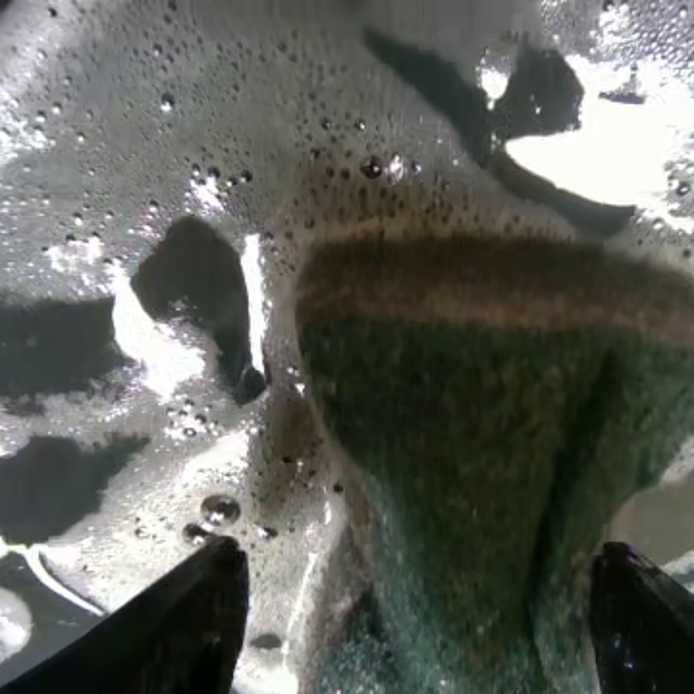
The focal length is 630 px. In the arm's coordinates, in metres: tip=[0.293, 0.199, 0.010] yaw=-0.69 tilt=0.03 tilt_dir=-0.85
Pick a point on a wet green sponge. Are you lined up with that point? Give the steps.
Wet green sponge: pixel (480, 346)
Spot straight below the gripper: (412, 517)
Gap right in the picture ≈ 0.010 m
Gap up in the picture ≈ 0.035 m
Picture right, in the arm's axes = (cos(yaw), sin(yaw)) = (cos(-0.69), sin(-0.69)) = (0.771, -0.637)
Picture up, in the arm's axes = (-sin(yaw), cos(yaw)) = (0.637, 0.771)
Move = gap right × picture right + gap up × picture up = 0.010 × (0.771, -0.637) + 0.035 × (0.637, 0.771) = (0.030, 0.021) m
Target = tip + move = (0.293, 0.199) + (0.030, 0.021) = (0.323, 0.220) m
Length of the move = √(0.030² + 0.021²) = 0.037 m
Lined up (within 0.02 m)? 0.037 ≥ 0.02, so no
